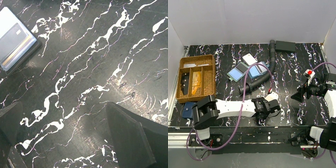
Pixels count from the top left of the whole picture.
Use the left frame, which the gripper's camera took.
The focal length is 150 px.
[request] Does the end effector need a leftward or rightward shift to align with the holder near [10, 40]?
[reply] left
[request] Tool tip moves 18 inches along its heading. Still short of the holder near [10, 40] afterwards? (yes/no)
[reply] no
